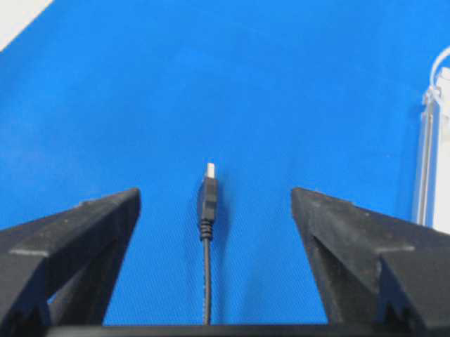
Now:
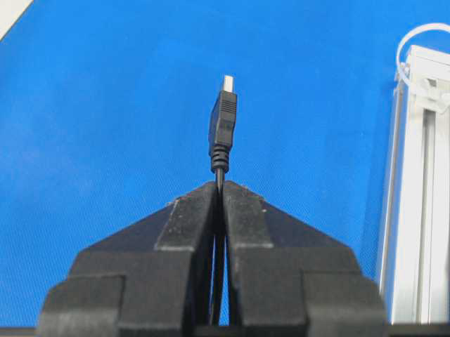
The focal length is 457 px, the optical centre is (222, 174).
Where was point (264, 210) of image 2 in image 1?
on the gripper
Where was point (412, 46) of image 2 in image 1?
[443, 69]
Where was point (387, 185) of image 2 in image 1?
[416, 211]
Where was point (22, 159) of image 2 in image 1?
[24, 158]
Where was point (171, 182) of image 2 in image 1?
[182, 192]
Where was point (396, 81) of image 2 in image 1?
[424, 105]
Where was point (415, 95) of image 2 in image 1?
[447, 117]
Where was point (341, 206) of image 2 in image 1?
hidden
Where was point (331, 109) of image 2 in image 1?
[356, 128]
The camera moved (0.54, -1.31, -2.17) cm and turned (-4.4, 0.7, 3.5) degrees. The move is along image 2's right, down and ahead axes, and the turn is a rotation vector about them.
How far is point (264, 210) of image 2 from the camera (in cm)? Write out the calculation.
Match in image 1: it moves with the camera, so can't triangulate
Depth by eye ≈ 11.7 cm
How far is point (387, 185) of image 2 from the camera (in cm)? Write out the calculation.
Match in image 1: (416, 211)
Lens distortion: small
Without the rotation = (416, 211) rotated by (4.4, -0.7, -3.5) degrees = (410, 164)
Disparity in x = 410 - 387 = 23 px
Pixels from centre = 410 - 222 = 188 px
Depth = (focal length * move right - pixels from centre * move ahead) / disparity = (457 * 0.54 - 188 * (-2.17)) / 23 = (246.78 - (-407.96)) / 23 = 654.74 / 23 = 28.5 cm
